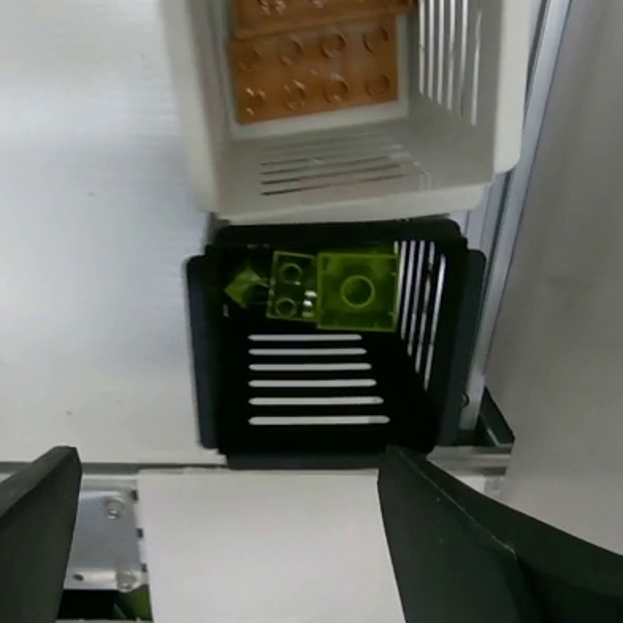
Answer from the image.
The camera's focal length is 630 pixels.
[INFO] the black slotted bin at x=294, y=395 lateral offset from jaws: 1.0 in right
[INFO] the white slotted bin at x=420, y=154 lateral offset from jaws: 2.5 in right
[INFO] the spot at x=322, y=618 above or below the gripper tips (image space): below
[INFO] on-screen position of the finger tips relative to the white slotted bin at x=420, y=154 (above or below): below
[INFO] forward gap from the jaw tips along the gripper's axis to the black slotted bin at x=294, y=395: 2.8 in
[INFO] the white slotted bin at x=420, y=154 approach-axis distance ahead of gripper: 4.1 in
